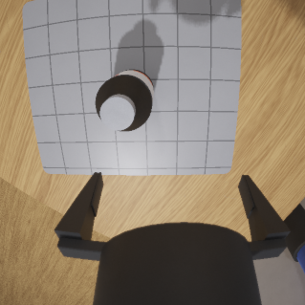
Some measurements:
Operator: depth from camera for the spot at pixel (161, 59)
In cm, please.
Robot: The depth is 29.2 centimetres.
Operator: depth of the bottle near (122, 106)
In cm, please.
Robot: 19.4 centimetres, roughly.
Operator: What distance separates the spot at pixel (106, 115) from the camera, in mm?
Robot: Estimated at 197 millimetres.
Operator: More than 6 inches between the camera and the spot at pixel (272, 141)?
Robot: yep
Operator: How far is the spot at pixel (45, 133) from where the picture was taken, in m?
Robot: About 0.339 metres.
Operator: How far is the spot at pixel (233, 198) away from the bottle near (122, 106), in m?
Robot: Looks like 0.277 metres.
